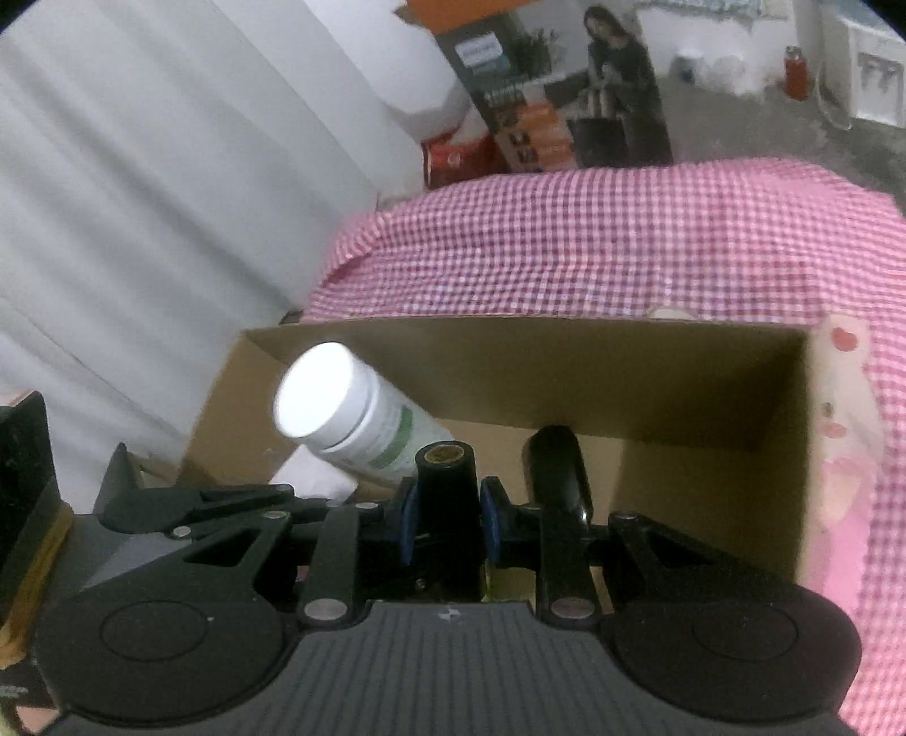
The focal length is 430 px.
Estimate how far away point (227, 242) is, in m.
0.981
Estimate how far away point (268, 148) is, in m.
0.968
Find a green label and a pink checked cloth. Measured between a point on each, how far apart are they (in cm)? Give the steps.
Green label: at (398, 441), depth ≈ 21.9 cm
Pink checked cloth: at (567, 249), depth ≈ 27.8 cm
Gap in the image plane ≈ 16.4 cm
Depth gap = 27.8 - 21.9 = 5.9 cm
Total distance = √(gap in the image plane² + depth gap²) = √(16.4² + 5.9²) = 17.4 cm
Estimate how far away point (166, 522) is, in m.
0.144
